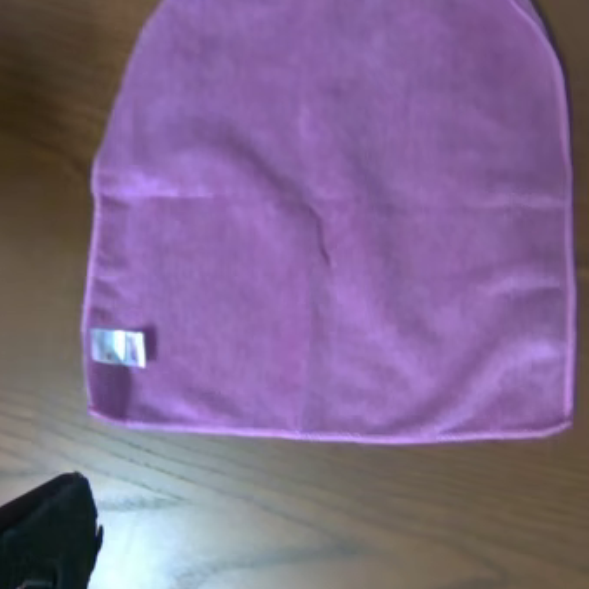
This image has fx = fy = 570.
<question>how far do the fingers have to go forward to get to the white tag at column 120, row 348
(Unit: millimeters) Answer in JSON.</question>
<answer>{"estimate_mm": 232}</answer>
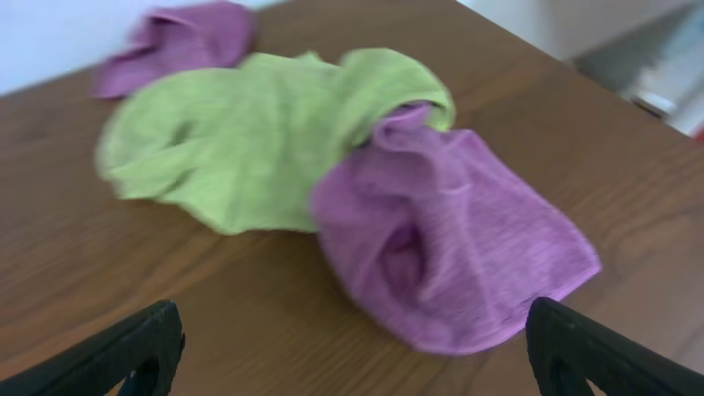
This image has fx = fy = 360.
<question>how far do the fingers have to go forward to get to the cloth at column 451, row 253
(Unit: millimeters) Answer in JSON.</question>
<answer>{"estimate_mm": 145}</answer>
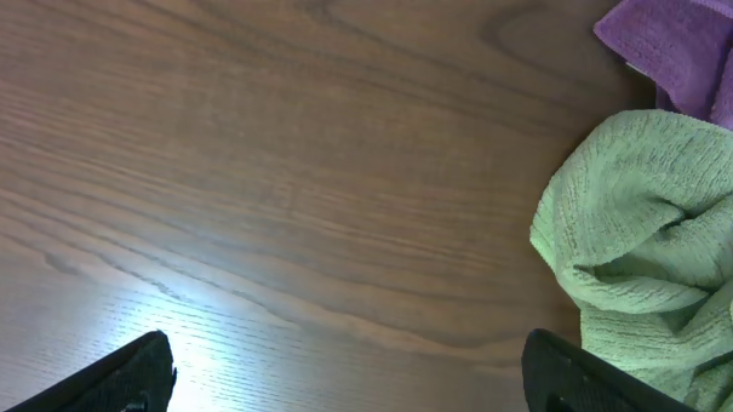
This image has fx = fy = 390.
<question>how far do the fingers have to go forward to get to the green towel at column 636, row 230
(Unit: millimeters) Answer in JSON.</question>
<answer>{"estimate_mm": 172}</answer>
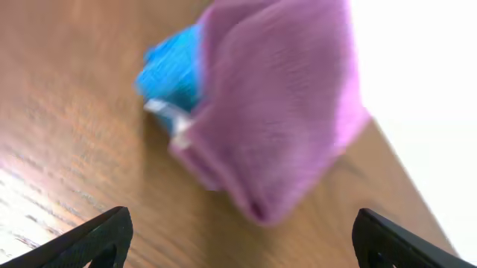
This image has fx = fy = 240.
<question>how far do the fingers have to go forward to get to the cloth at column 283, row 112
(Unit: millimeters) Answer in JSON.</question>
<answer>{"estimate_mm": 82}</answer>
